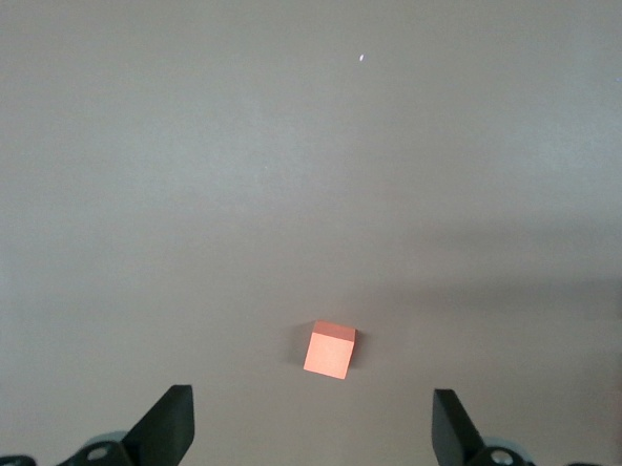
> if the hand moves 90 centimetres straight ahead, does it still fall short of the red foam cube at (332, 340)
nope
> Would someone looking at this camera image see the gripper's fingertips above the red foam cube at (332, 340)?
nope
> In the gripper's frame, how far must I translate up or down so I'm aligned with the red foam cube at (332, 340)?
down 9.6 centimetres
